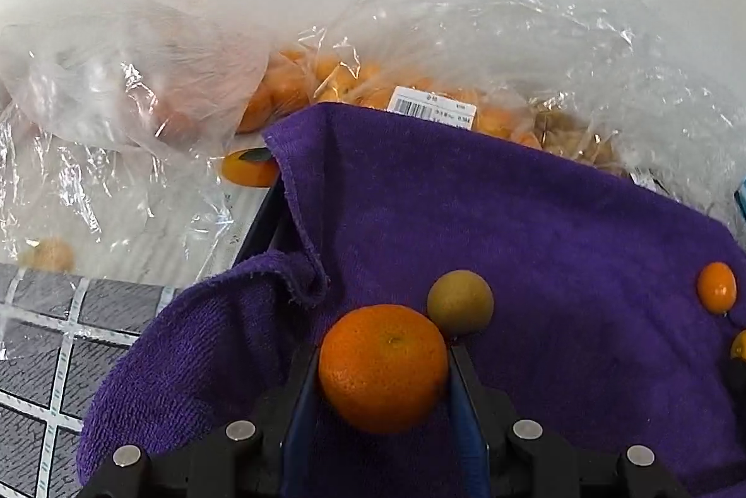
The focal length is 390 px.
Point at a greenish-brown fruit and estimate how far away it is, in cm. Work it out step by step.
Pixel: (460, 303)
Opposite edges: (450, 271), (468, 333)
Size in the image = sqrt((468 - 450)**2 + (333 - 271)**2) = 65 px
Physical size ~ 2.6 cm
Depth = focal length * physical size / size in the image = 390 * 2.6 / 65 = 15.6 cm
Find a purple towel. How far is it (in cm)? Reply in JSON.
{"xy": [547, 249], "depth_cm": 20.8}
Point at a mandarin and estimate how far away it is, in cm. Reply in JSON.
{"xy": [383, 367], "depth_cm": 9.9}
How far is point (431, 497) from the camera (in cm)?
11.1
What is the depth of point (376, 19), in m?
0.239
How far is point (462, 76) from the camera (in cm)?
26.3
